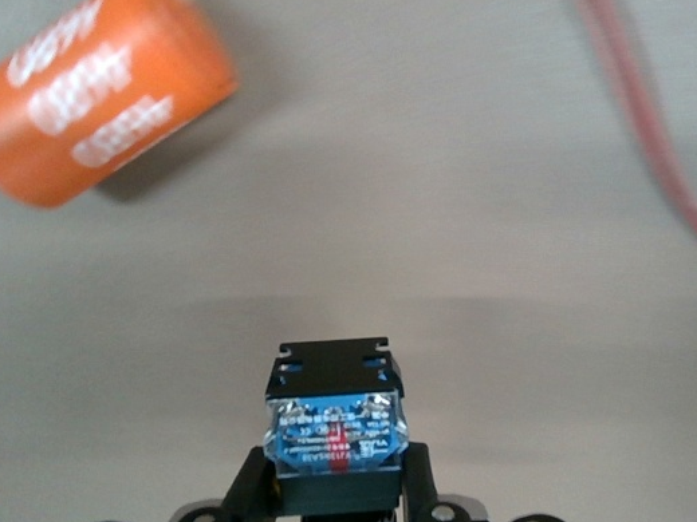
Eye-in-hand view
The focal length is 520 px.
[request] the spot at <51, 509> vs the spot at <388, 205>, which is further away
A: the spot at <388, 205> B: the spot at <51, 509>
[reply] B
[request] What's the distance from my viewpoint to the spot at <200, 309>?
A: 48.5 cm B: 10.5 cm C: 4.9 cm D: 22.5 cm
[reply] D
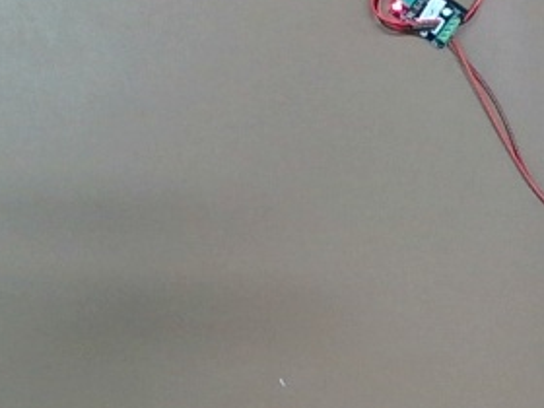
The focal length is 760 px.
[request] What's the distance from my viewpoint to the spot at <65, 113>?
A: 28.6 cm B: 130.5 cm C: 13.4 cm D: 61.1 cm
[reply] D
